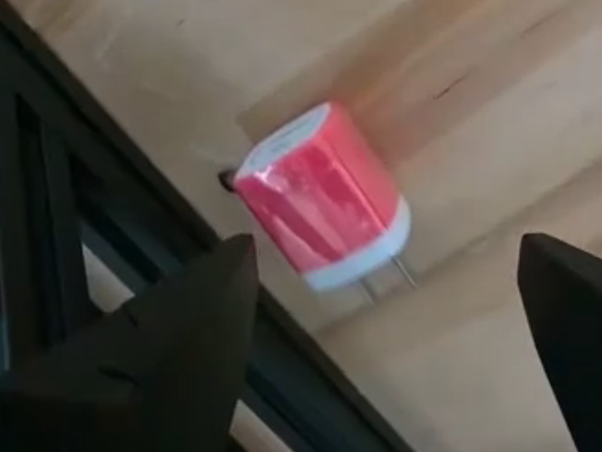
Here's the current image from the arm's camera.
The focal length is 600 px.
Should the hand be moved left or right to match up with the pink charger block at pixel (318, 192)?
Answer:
Looks like left.
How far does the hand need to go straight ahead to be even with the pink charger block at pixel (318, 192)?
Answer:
About 0.032 meters along the axis.
